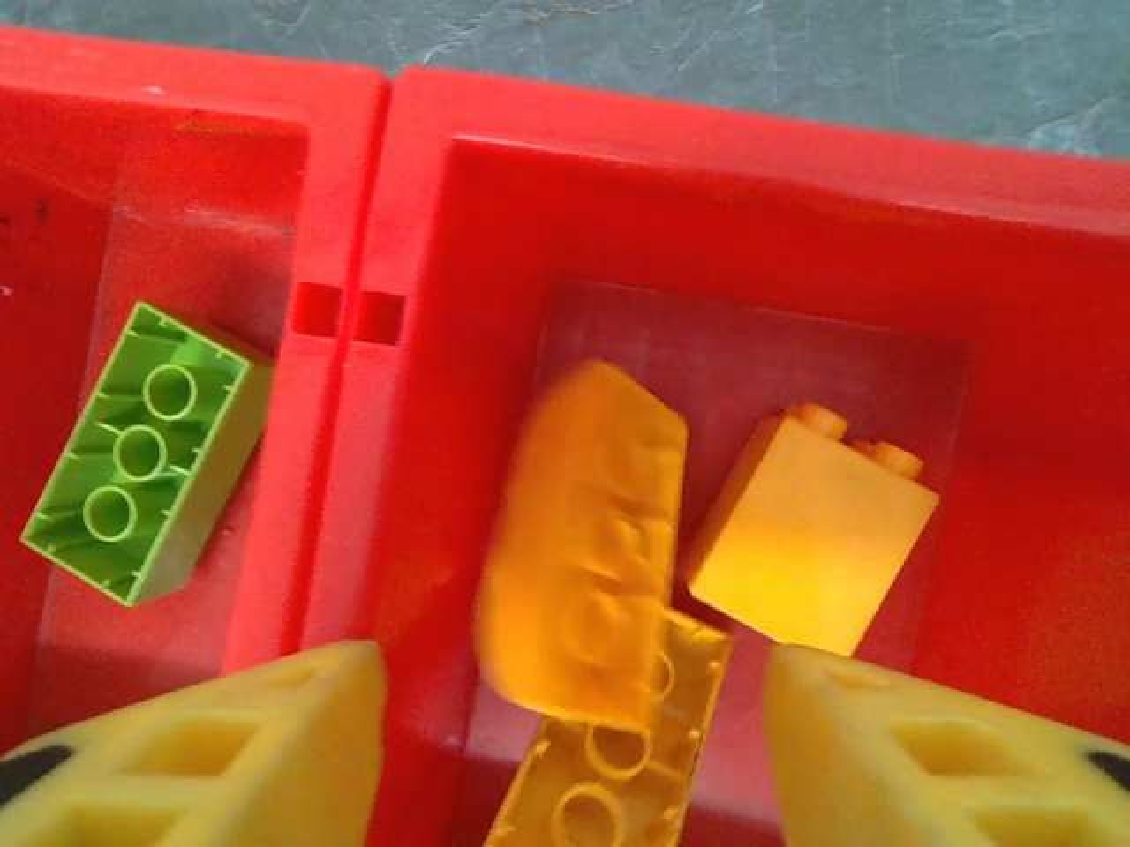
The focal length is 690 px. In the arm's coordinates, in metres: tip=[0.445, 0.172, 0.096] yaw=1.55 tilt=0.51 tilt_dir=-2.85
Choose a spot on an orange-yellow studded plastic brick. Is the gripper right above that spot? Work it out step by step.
Orange-yellow studded plastic brick: pixel (574, 595)
Spot straight below the gripper: (601, 623)
Offset right in the picture ~ -0.005 m
Offset up in the picture ~ 0.005 m
Picture right, in the arm's axes = (cos(yaw), sin(yaw)) = (cos(1.55), sin(1.55)) = (0.021, 1.000)
Picture up, in the arm's axes = (-sin(yaw), cos(yaw)) = (-1.000, 0.021)
Move = offset right * picture right + offset up * picture up = -0.005 * (0.021, 1.000) + 0.005 * (-1.000, 0.021) = (-0.005, -0.005) m
Goal = tip + move = (0.445, 0.172) + (-0.005, -0.005) = (0.440, 0.167) m
Length of the move = sqrt((-0.005)**2 + (-0.005)**2) = 0.007 m
Lined up (within 0.02 m)? 0.007 < 0.02, so yes
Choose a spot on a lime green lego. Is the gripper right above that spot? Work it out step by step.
Lime green lego: pixel (159, 449)
Spot straight below the gripper: (601, 623)
Offset right in the picture ~ -0.111 m
Offset up in the picture ~ 0.031 m
Picture right, in the arm's axes = (cos(yaw), sin(yaw)) = (cos(1.55), sin(1.55)) = (0.021, 1.000)
Picture up, in the arm's axes = (-sin(yaw), cos(yaw)) = (-1.000, 0.021)
Move = offset right * picture right + offset up * picture up = -0.111 * (0.021, 1.000) + 0.031 * (-1.000, 0.021) = (-0.033, -0.110) m
Goal = tip + move = (0.445, 0.172) + (-0.033, -0.110) = (0.412, 0.062) m
Length of the move = sqrt((-0.033)**2 + (-0.110)**2) = 0.115 m
Lined up (within 0.02 m)? 0.115 >= 0.02, so no
